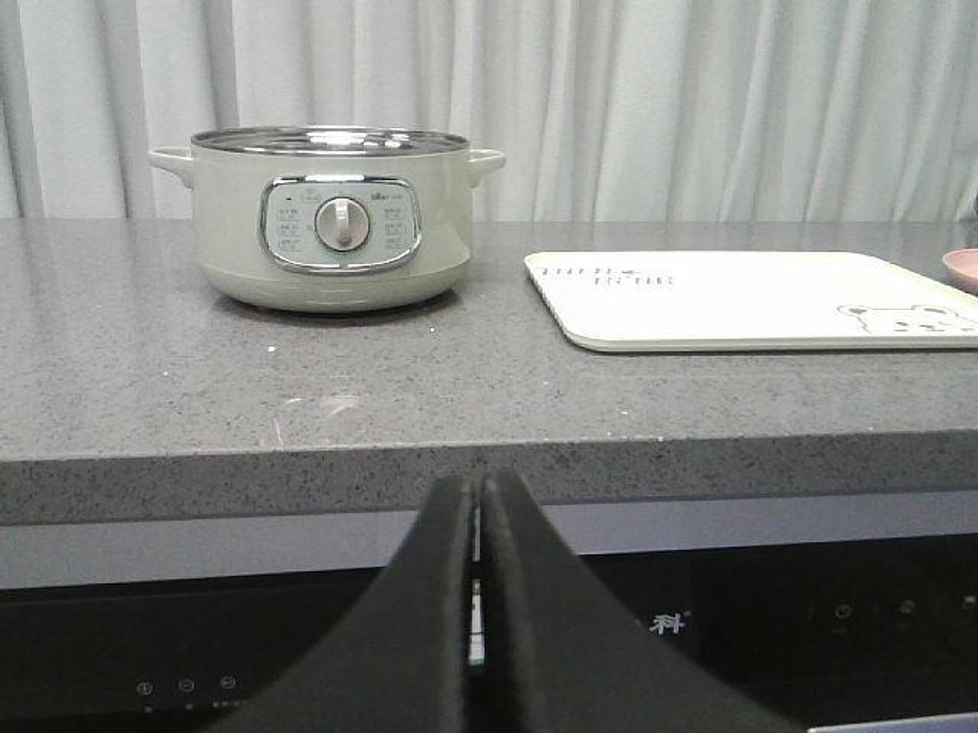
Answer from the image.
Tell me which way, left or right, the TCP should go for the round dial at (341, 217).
Left
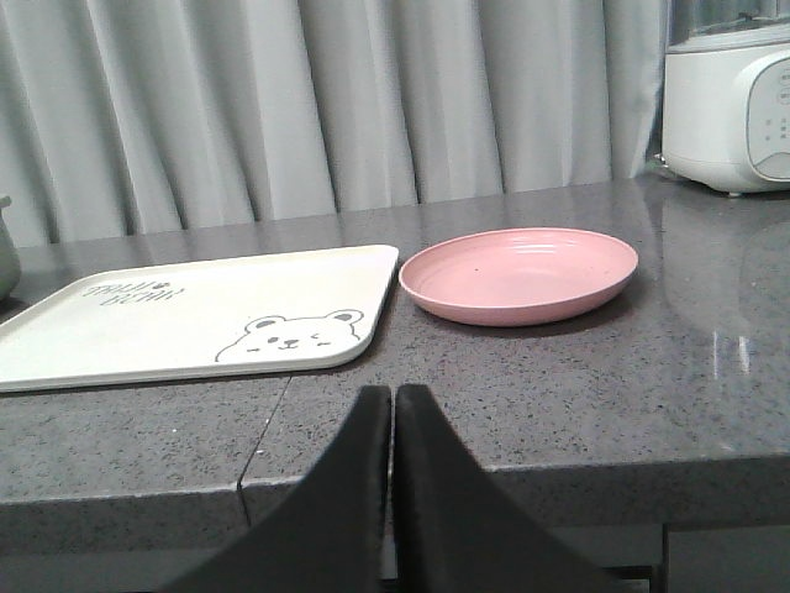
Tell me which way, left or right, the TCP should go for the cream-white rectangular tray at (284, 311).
Left
